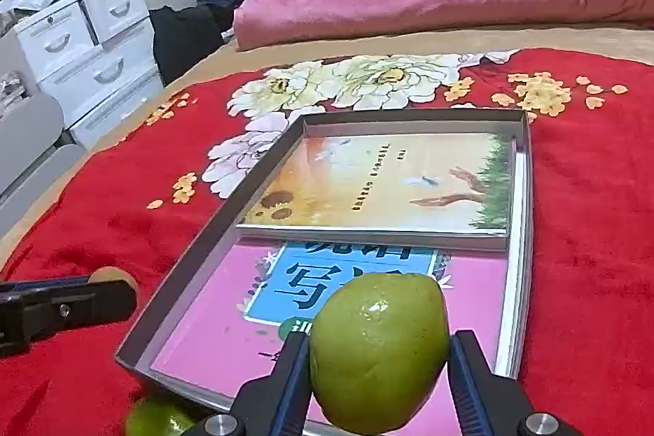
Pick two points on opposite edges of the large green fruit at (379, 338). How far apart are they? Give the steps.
Physical span ≈ 4.5 cm
Edge pixels: (379, 273), (379, 434)
Apparent span = 434 − 273 = 161 px
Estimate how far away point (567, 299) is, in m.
0.23
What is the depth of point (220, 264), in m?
0.31
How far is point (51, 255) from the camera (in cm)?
36.4
